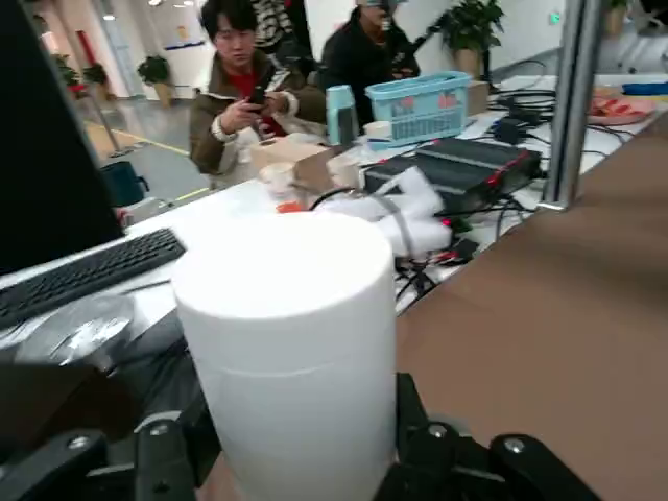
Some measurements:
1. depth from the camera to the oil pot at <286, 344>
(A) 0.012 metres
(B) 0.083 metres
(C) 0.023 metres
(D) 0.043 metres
B
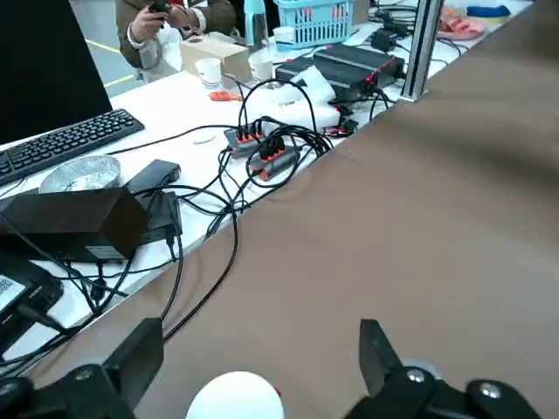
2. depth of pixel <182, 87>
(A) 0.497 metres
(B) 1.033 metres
B
